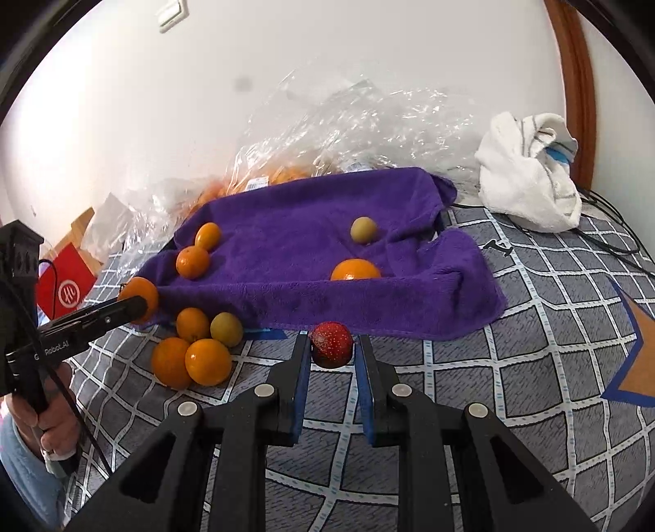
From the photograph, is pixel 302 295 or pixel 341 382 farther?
pixel 302 295

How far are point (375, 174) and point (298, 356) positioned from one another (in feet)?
0.86

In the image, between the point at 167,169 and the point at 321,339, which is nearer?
the point at 321,339

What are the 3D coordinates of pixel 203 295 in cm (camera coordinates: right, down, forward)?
(-10.5, 1.4, 18.4)

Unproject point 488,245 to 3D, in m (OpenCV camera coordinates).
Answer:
(0.143, -0.030, 0.198)

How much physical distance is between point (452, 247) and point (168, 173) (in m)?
0.68

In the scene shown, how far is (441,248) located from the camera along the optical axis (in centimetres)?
16.6

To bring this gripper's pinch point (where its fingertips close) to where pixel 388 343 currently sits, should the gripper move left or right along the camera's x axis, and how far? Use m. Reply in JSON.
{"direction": "right", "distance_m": 0.034}

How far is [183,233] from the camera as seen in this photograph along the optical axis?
0.31 metres

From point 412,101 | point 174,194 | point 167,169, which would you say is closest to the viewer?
point 412,101

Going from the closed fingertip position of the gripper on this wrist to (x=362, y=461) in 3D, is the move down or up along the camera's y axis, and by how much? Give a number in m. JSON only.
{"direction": "down", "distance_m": 0.055}

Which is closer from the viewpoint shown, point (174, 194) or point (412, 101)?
point (412, 101)

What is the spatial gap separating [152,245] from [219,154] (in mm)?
253

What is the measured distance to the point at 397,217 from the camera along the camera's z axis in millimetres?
260

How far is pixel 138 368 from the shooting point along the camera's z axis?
0.569 feet

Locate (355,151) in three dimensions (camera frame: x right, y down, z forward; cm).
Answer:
(3.5, -19.4, 34.9)

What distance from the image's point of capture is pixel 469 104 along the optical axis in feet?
1.07

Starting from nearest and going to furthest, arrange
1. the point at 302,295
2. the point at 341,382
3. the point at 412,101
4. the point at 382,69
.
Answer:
1. the point at 341,382
2. the point at 302,295
3. the point at 412,101
4. the point at 382,69

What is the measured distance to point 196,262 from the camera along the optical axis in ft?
0.81

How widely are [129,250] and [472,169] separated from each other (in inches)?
23.93

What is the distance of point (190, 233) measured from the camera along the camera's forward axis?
31.6cm

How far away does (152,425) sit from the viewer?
0.421 feet

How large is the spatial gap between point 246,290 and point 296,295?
39mm

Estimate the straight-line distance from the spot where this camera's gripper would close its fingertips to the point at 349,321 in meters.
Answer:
0.04

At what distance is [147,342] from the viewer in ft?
0.65

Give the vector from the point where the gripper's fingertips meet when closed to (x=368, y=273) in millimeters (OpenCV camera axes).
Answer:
(23, -40, 38)

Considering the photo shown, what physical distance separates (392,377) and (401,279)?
0.233ft
